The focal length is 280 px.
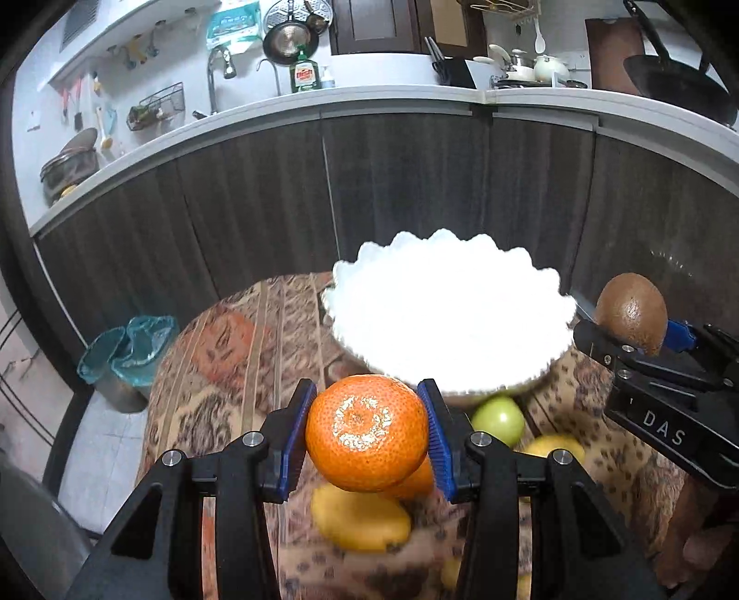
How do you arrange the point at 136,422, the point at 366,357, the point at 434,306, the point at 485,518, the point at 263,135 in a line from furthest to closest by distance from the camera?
the point at 136,422
the point at 263,135
the point at 434,306
the point at 366,357
the point at 485,518

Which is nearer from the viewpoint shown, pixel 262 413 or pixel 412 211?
pixel 262 413

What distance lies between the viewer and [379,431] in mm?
83

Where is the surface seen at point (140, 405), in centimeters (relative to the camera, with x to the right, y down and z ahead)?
(-87.0, 35.2, 79.5)

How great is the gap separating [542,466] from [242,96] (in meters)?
1.343

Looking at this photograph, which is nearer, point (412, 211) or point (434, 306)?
point (434, 306)

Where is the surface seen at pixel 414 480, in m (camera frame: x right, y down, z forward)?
(0.033, 0.117, 0.172)

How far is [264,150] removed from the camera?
58.7 centimetres

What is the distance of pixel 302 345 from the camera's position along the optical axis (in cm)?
33.6

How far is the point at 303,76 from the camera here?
780 mm

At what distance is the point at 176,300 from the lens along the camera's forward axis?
2.602ft

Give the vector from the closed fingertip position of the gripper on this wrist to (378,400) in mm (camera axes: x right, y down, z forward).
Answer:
(4, -6, -41)

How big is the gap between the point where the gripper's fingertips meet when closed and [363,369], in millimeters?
173

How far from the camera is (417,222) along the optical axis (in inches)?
30.13

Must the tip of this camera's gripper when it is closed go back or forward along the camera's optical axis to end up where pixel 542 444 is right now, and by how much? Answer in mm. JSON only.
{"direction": "forward", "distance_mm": 35}

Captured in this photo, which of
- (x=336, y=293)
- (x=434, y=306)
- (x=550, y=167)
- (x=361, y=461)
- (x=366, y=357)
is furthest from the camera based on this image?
(x=550, y=167)

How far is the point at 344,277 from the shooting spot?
0.346 metres

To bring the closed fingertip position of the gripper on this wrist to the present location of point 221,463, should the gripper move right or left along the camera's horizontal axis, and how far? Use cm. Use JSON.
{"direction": "left", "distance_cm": 3.8}

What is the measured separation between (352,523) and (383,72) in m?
1.362

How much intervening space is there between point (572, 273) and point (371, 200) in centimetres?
52.2

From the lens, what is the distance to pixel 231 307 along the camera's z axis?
0.411 meters

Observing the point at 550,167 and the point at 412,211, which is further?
the point at 412,211

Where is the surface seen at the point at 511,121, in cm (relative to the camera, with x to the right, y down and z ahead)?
(34.1, -45.4, 49.3)

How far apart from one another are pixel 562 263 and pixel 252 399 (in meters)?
0.587

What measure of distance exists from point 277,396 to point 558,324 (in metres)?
0.310

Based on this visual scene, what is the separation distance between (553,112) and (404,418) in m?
0.612

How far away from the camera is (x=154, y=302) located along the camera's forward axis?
0.780 m
